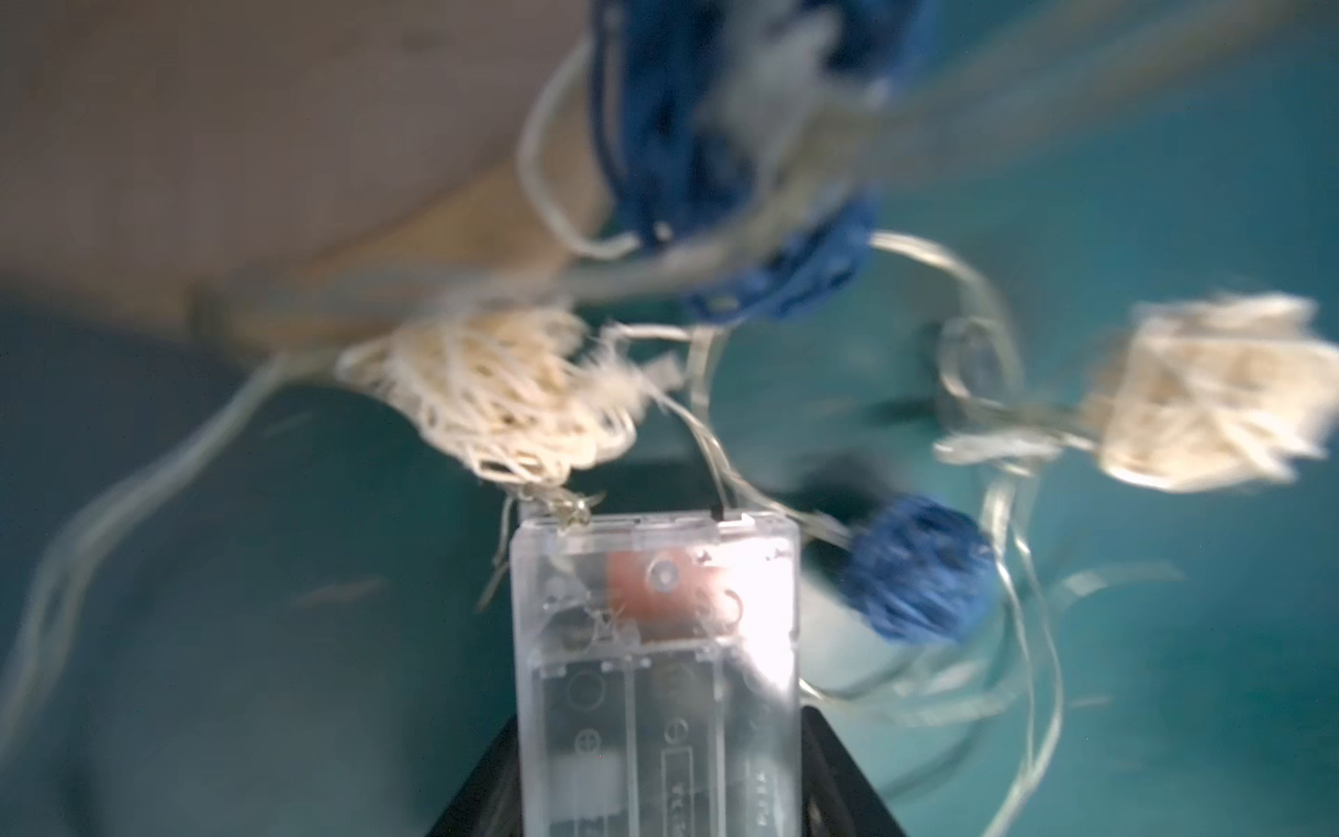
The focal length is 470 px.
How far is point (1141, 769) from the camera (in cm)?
12.8
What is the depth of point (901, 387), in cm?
10.7
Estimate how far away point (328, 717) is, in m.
0.094
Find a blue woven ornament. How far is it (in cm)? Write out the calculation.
Position in the image: (918, 577)
Opposite edges: (872, 627), (974, 521)
Span in pixels = √((974 − 872)² + (627 − 521)²) = 147 px
True span ≈ 3.0 cm
Depth = focal length × true span ÷ span in pixels = 470 × 3.0 ÷ 147 = 9.6 cm
